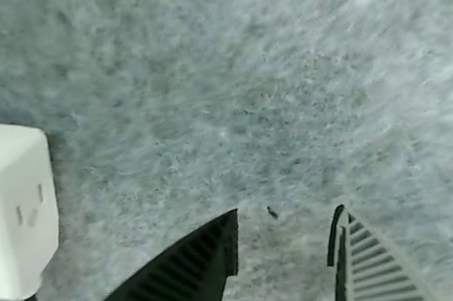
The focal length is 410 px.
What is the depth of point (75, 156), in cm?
13.0
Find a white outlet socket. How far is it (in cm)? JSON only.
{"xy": [6, 207], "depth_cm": 11.0}
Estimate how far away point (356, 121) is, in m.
0.12
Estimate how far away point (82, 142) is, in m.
0.13
